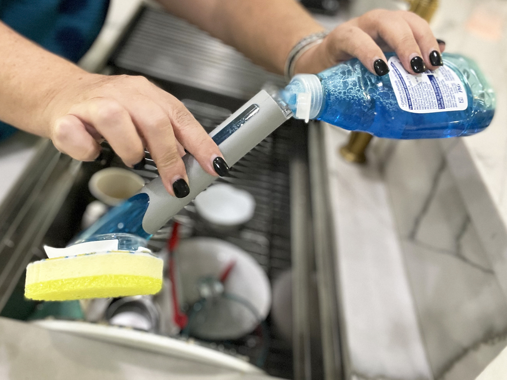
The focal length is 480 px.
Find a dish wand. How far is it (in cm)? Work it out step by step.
Location: (142, 220)
Edge pixels: (41, 299), (282, 101)
Apparent size = √((282 - 41)² + (299 - 101)²) = 312 px
Real size ≈ 22.0 cm
Depth = focal length × real size / apparent size = 480 × 22.0 / 312 = 33.8 cm
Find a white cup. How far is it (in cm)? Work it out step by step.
Location: (114, 185)
Edge pixels: (88, 187), (144, 182)
Apparent size = √((144 - 88)² + (187 - 182)²) = 56 px
Real size ≈ 7.3 cm
Depth = focal length × real size / apparent size = 480 × 7.3 / 56 = 62.6 cm
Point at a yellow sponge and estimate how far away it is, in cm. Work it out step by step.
Location: (94, 276)
Edge pixels: (25, 283), (162, 271)
Apparent size = √((162 - 25)² + (283 - 271)²) = 138 px
Real size ≈ 9.0 cm
Depth = focal length × real size / apparent size = 480 × 9.0 / 138 = 31.3 cm
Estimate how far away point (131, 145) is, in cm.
32.5
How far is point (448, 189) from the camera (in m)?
0.511
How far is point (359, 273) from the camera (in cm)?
55.8
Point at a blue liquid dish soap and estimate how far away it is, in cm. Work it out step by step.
Location: (396, 99)
Edge pixels: (280, 94), (494, 101)
Apparent size = √((494 - 280)² + (101 - 94)²) = 214 px
Real size ≈ 16.6 cm
Depth = focal length × real size / apparent size = 480 × 16.6 / 214 = 37.2 cm
